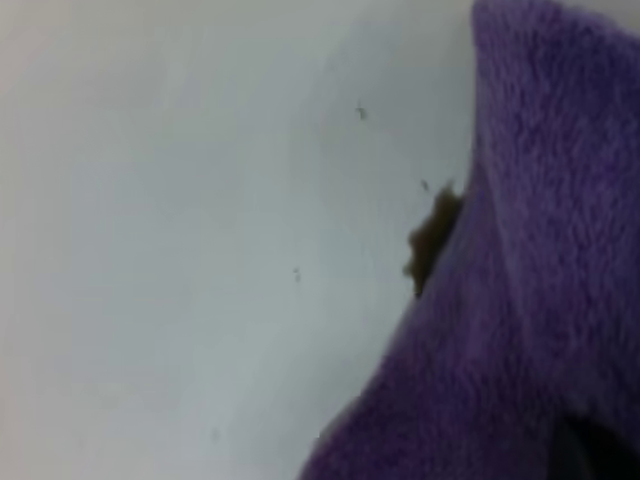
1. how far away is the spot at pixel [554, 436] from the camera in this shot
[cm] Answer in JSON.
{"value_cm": 12.1}
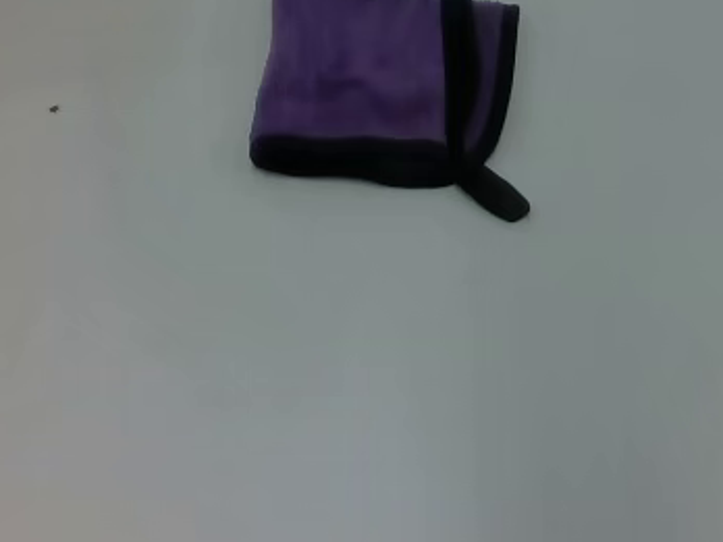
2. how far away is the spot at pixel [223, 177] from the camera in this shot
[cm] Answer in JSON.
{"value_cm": 57.2}
